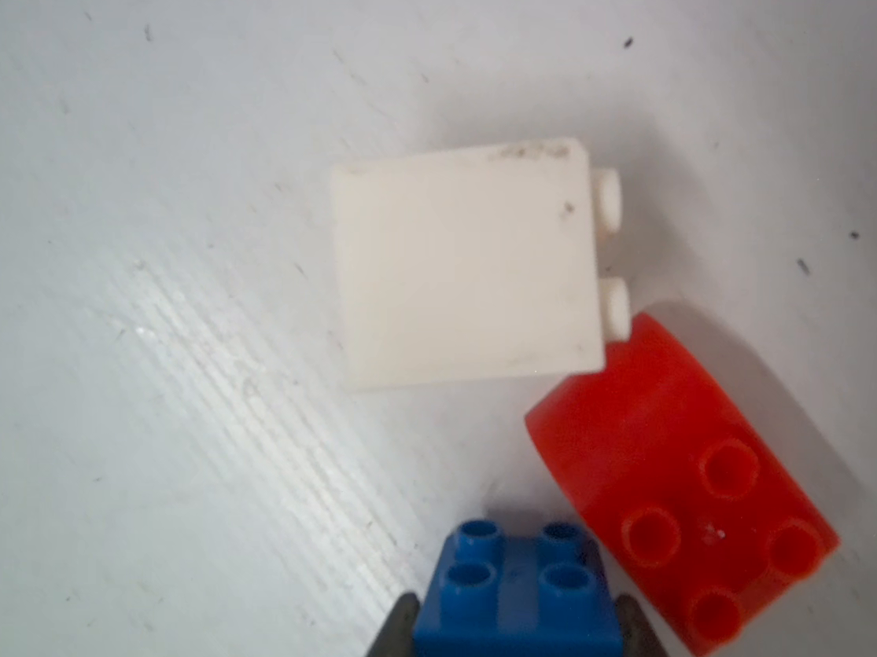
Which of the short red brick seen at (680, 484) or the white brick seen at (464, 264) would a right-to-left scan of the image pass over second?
The white brick
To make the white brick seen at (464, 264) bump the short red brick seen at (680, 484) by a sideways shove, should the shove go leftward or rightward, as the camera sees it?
Rightward
